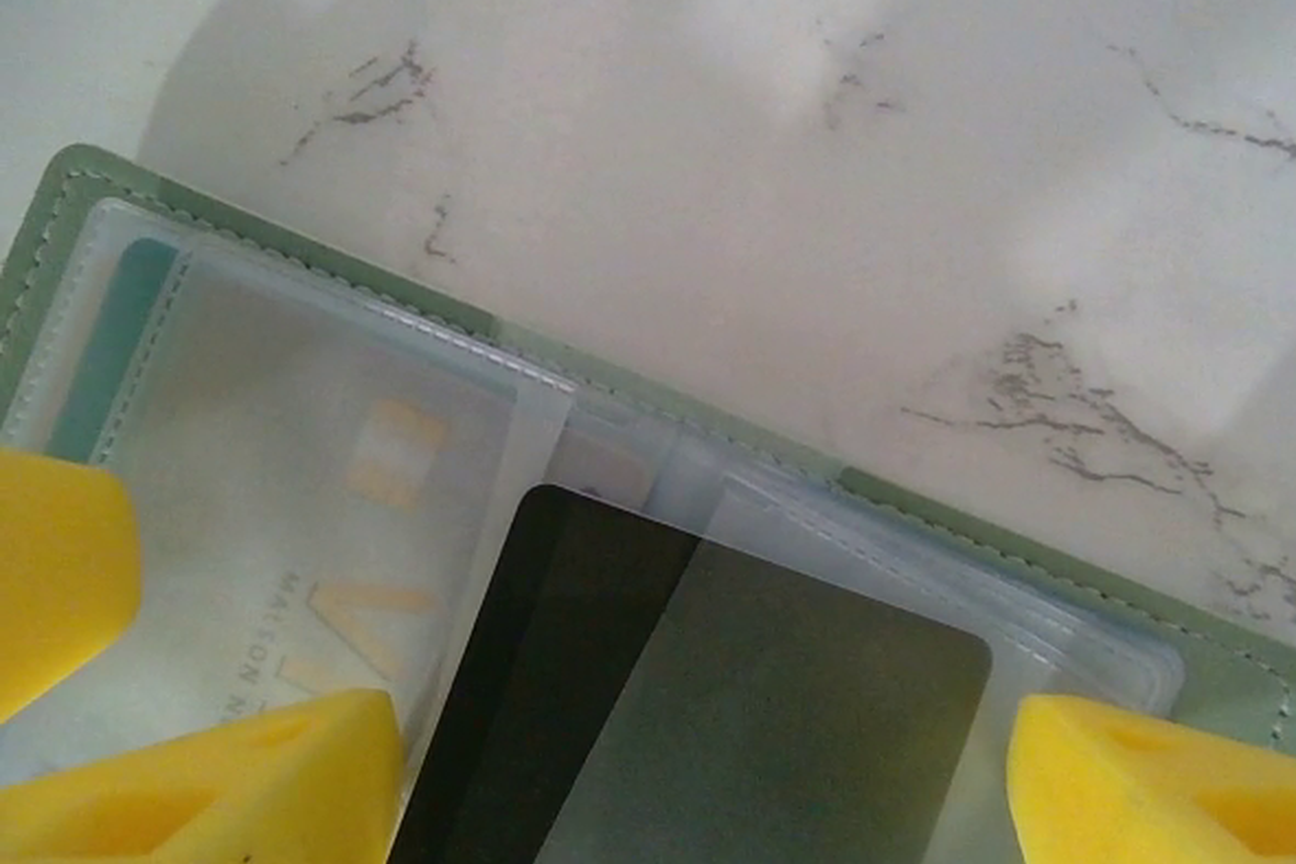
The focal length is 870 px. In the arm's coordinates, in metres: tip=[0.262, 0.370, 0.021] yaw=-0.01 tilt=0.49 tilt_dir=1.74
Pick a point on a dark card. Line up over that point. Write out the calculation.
Dark card: pixel (724, 729)
Spot straight below the gripper: (711, 724)
Error right in the image ~ 0.002 m
Error up in the image ~ -0.001 m
Image right, in the arm's axes = (cos(yaw), sin(yaw)) = (cos(-0.01), sin(-0.01)) = (1.000, -0.010)
Image up, in the arm's axes = (-sin(yaw), cos(yaw)) = (0.010, 1.000)
Move = error right * image right + error up * image up = 0.002 * (1.000, -0.010) + (-0.001) * (0.010, 1.000) = (0.002, -0.001) m
Goal = tip + move = (0.262, 0.370) + (0.002, -0.001) = (0.264, 0.369) m
Length of the move = sqrt(0.002**2 + (-0.001)**2) = 0.002 m
Lined up already (within 0.02 m)? 0.002 < 0.02, so yes
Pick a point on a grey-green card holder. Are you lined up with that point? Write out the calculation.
Grey-green card holder: pixel (1262, 698)
Spot straight below the gripper: (711, 724)
Error right in the image ~ 0.063 m
Error up in the image ~ 0.003 m
Image right, in the arm's axes = (cos(yaw), sin(yaw)) = (cos(-0.01), sin(-0.01)) = (1.000, -0.010)
Image up, in the arm's axes = (-sin(yaw), cos(yaw)) = (0.010, 1.000)
Move = error right * image right + error up * image up = 0.063 * (1.000, -0.010) + 0.003 * (0.010, 1.000) = (0.063, 0.002) m
Goal = tip + move = (0.262, 0.370) + (0.063, 0.002) = (0.325, 0.372) m
Length of the move = sqrt(0.063**2 + 0.002**2) = 0.063 m
Lined up (within 0.02 m)? 0.063 >= 0.02, so no
